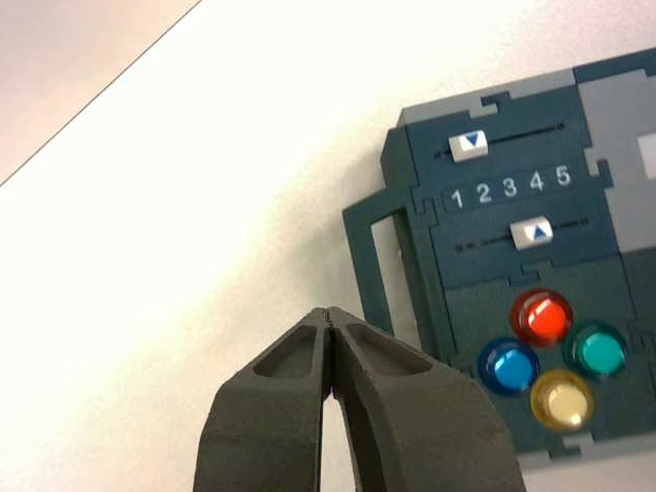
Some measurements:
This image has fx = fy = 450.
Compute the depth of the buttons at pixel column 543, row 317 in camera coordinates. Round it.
Around 26 centimeters
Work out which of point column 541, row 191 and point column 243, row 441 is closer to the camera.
Point column 243, row 441
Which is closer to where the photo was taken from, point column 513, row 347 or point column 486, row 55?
Point column 513, row 347
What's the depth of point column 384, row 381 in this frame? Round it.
Around 9 centimeters
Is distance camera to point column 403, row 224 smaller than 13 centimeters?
No
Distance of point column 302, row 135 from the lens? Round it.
Around 36 centimeters
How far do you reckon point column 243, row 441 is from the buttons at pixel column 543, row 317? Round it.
Around 23 centimeters
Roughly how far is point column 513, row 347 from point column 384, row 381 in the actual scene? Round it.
Around 20 centimeters
